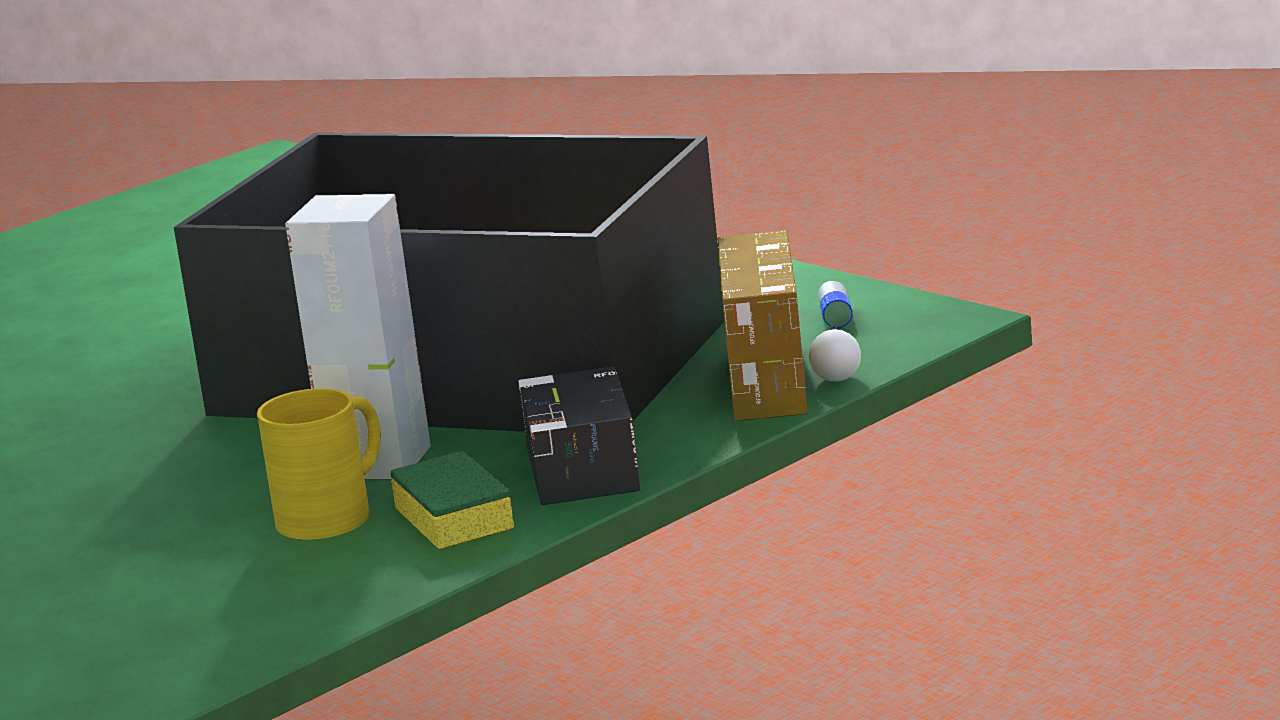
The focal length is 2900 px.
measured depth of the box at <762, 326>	2.31 m
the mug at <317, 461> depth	2.18 m
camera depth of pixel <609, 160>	2.53 m
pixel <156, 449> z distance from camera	2.41 m
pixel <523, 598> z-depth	3.74 m
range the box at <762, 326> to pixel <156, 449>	0.52 m
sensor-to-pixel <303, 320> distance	2.26 m
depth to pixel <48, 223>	3.04 m
